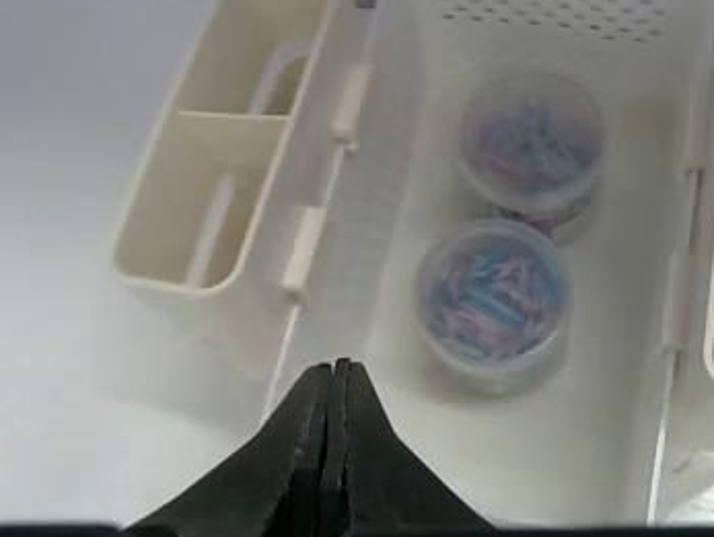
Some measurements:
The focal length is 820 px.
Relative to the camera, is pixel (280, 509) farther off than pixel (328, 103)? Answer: No
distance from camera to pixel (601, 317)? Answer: 33.9 cm
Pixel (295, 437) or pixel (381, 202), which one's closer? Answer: Pixel (295, 437)
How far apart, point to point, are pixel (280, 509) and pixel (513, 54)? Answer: 29.3 cm
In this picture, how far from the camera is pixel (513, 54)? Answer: 34.2 cm
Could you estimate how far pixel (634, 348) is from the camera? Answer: 32.9 cm
